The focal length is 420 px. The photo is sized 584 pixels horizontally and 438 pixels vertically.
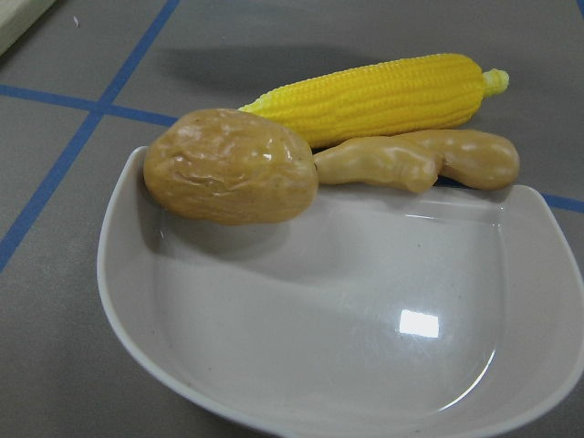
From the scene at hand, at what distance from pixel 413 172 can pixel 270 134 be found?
90 mm

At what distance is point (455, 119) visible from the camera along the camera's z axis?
28.7 centimetres

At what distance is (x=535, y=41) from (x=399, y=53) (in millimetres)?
139

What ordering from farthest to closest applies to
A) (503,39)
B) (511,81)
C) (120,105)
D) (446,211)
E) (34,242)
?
(503,39)
(511,81)
(120,105)
(446,211)
(34,242)

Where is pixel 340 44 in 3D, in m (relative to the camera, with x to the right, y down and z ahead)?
(0.041, -0.151, 0.361)

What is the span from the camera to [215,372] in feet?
0.659

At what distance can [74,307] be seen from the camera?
0.702ft

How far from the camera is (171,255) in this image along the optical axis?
23.3 centimetres

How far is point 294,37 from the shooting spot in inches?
14.18

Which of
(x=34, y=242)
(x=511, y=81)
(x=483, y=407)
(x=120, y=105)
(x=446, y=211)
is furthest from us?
(x=511, y=81)

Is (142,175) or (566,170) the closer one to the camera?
(142,175)

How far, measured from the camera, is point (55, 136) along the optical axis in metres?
0.277

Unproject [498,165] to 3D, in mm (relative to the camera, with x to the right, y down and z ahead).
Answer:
(126, -34, 260)

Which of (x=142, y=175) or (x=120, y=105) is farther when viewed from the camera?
(x=120, y=105)

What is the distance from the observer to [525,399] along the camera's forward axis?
7.85 inches

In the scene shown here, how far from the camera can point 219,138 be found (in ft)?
0.691

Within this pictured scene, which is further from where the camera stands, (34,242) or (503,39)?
(503,39)

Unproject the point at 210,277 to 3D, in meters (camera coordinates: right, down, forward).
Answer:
(-0.044, 0.030, 0.228)

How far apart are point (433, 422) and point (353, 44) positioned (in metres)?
0.296

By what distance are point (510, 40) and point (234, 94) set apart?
0.264 meters

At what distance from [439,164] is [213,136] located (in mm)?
141

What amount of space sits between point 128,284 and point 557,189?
0.281m

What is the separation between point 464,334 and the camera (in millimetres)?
222
